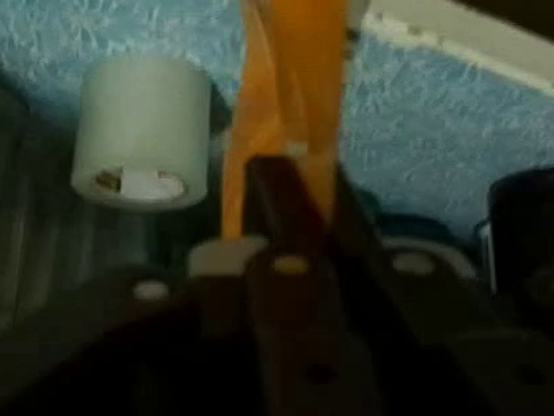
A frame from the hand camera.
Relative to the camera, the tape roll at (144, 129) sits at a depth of 40 cm.
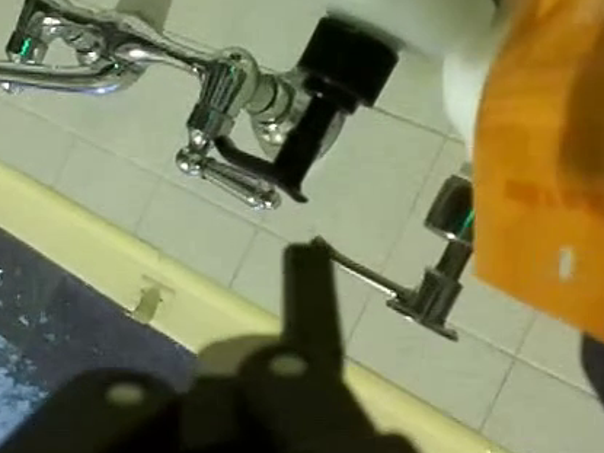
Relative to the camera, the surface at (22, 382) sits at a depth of 104 cm.
